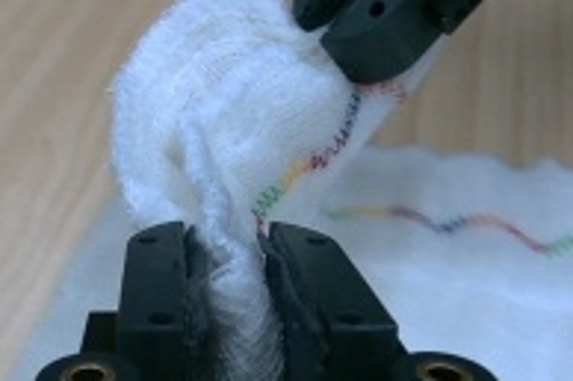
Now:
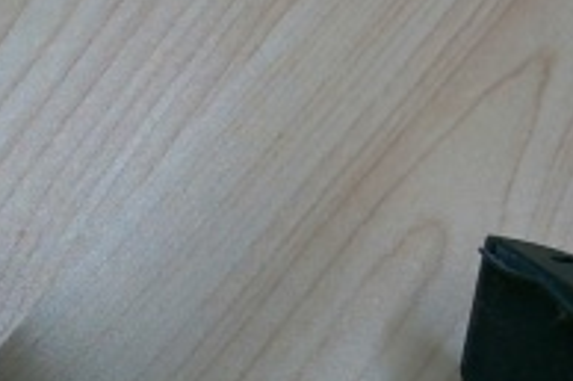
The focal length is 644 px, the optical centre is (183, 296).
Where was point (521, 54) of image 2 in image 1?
out of view
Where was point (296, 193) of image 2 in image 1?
out of view
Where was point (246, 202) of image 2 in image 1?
out of view
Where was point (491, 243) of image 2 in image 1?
on the gripper
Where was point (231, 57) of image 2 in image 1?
out of view
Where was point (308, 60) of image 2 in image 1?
out of view
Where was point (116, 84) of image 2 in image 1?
out of view
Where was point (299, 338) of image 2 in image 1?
out of view
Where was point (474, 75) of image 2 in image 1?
out of view
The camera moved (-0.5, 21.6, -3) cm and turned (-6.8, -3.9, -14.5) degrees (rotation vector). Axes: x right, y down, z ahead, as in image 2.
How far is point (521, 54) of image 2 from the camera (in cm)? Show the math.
Match in image 1: out of view, so can't triangulate
Depth by eye ≈ 13.1 cm
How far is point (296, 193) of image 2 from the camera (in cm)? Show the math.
Match in image 1: out of view, so can't triangulate
Depth by eye ≈ 11.7 cm
